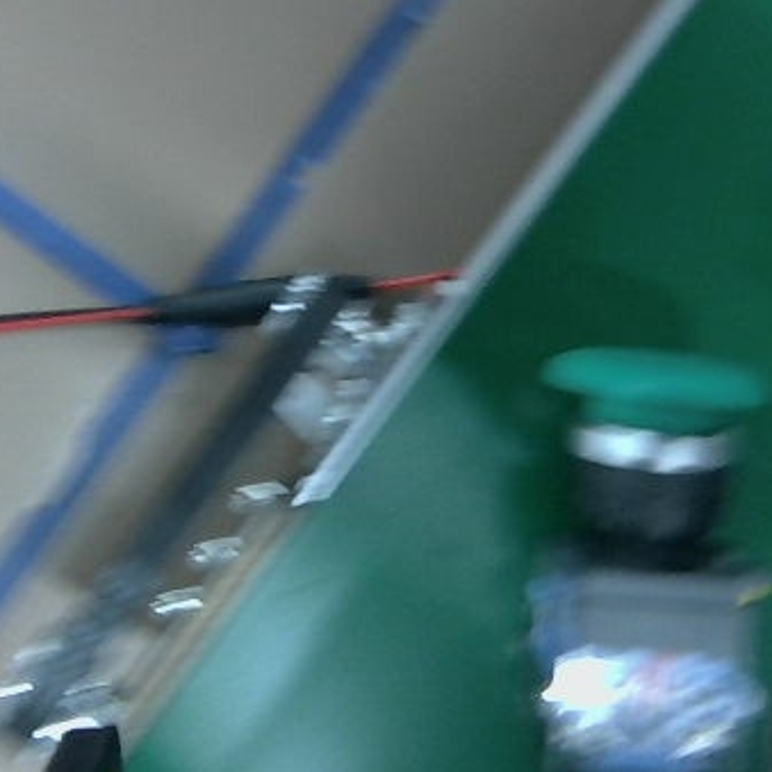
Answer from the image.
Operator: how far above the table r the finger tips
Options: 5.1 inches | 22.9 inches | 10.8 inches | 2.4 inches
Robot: 5.1 inches
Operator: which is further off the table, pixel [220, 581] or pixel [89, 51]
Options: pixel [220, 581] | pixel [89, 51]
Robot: pixel [220, 581]
